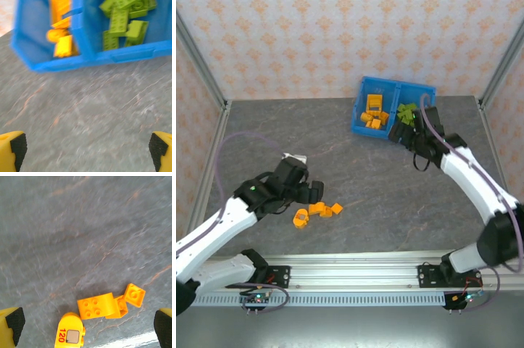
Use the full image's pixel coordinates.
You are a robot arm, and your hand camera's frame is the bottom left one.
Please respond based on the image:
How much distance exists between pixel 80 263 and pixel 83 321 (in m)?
0.105

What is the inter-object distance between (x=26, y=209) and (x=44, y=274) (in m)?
0.135

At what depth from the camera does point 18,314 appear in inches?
3.46

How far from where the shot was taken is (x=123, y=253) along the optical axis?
0.906 ft

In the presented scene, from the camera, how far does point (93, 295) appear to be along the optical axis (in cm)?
25.7

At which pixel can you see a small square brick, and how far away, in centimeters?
(134, 295), 24.8 centimeters

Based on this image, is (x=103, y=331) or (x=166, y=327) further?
(x=103, y=331)

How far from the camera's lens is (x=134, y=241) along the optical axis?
28.3 cm

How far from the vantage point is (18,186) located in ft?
0.950

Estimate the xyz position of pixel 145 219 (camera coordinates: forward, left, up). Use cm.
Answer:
(29.4, -12.6, 9.0)

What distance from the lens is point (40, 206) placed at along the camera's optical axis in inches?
11.19

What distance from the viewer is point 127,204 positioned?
29.8 cm

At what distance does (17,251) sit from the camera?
0.865ft

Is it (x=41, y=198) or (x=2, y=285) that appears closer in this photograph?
(x=2, y=285)

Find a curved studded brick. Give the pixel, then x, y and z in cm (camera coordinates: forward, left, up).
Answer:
(98, 306), at (21.9, -1.9, -7.0)

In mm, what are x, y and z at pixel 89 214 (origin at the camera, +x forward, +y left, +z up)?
(288, -6, 98)

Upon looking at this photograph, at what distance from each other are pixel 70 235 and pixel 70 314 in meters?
0.145

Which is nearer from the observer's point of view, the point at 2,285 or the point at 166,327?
the point at 166,327

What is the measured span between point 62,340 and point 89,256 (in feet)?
0.486
